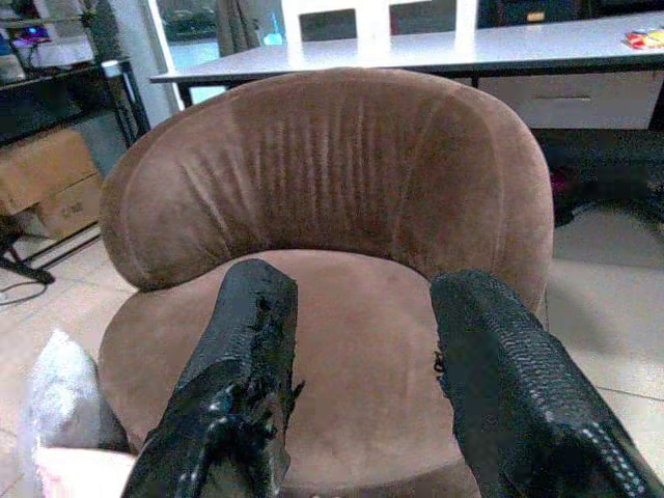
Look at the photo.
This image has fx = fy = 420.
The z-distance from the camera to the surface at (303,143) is 91 centimeters.
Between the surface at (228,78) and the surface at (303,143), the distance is 38 centimeters.
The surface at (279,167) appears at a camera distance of 92 centimeters.
